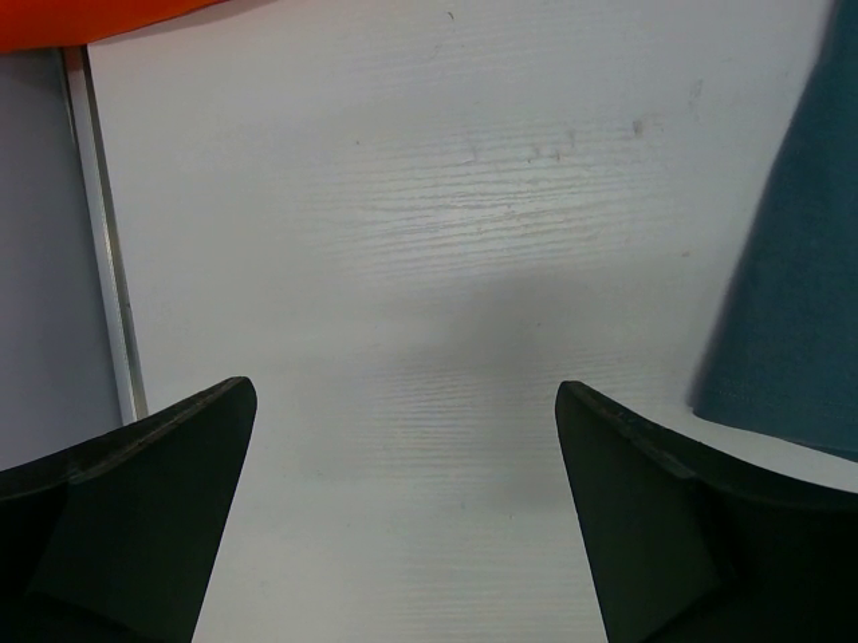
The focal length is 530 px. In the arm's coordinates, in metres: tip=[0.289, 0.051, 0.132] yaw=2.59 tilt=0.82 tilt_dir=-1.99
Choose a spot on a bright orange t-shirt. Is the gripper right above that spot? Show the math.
Bright orange t-shirt: pixel (31, 23)
Spot straight below the gripper: (446, 345)
Offset right in the image ≈ -0.206 m
Offset up in the image ≈ 0.160 m
Image right, in the arm's axes = (cos(yaw), sin(yaw)) = (cos(2.59), sin(2.59)) = (-0.852, 0.524)
Image up, in the arm's axes = (-sin(yaw), cos(yaw)) = (-0.524, -0.852)
Move = offset right * image right + offset up * image up = -0.206 * (-0.852, 0.524) + 0.160 * (-0.524, -0.852) = (0.092, -0.244) m
Target = tip + move = (0.289, 0.051) + (0.092, -0.244) = (0.381, -0.193) m
Length of the move = sqrt(0.092^2 + (-0.244)^2) = 0.261 m
Lined up (within 0.02 m)? 0.261 >= 0.02, so no
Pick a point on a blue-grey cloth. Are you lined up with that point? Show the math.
Blue-grey cloth: pixel (779, 375)
Spot straight below the gripper: (446, 345)
Offset right in the image ≈ 0.155 m
Offset up in the image ≈ -0.010 m
Image right, in the arm's axes = (cos(yaw), sin(yaw)) = (cos(2.59), sin(2.59)) = (-0.852, 0.524)
Image up, in the arm's axes = (-sin(yaw), cos(yaw)) = (-0.524, -0.852)
Move = offset right * image right + offset up * image up = 0.155 * (-0.852, 0.524) + (-0.010) * (-0.524, -0.852) = (-0.127, 0.090) m
Target = tip + move = (0.289, 0.051) + (-0.127, 0.090) = (0.162, 0.141) m
Length of the move = sqrt((-0.127)^2 + 0.090^2) = 0.156 m
Lined up (within 0.02 m)? 0.156 >= 0.02, so no
